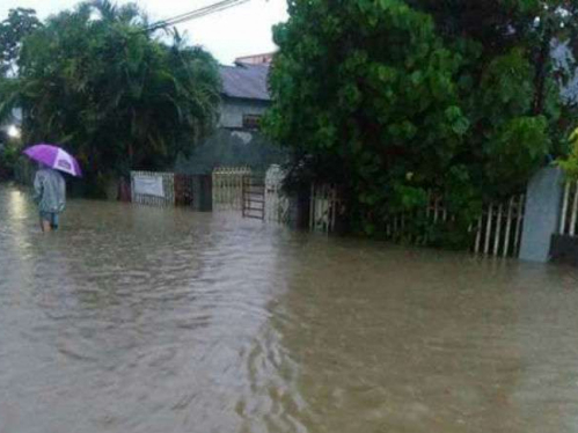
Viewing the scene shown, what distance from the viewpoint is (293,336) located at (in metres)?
6.02

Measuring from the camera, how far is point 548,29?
10.5 metres

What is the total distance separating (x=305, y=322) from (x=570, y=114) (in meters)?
7.64

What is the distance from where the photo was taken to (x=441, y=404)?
4.53 meters

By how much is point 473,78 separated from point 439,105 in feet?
3.27

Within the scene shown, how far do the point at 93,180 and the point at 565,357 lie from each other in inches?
721

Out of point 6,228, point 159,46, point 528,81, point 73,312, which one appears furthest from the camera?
point 159,46

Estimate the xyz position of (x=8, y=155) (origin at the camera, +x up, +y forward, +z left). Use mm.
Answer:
(2798, 28284, 12885)

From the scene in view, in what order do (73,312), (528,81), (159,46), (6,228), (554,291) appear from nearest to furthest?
(73,312), (554,291), (528,81), (6,228), (159,46)

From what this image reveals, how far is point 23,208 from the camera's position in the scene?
56.3ft

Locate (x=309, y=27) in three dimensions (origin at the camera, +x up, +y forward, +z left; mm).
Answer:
(3181, 10635, -346)

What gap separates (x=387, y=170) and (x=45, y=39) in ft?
46.3

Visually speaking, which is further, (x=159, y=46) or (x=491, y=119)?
(x=159, y=46)

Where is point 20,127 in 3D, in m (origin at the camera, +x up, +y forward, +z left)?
(3.56, 24.73, 10.79)

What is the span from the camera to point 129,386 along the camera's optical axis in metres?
4.68

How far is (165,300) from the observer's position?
23.9 ft

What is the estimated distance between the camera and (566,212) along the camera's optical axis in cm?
1008

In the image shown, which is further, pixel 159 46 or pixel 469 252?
pixel 159 46

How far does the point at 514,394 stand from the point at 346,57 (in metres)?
6.96

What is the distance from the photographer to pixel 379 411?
14.4ft

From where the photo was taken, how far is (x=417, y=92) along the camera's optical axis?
9849 mm

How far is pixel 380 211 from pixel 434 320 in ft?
17.2

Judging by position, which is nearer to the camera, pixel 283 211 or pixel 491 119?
pixel 491 119
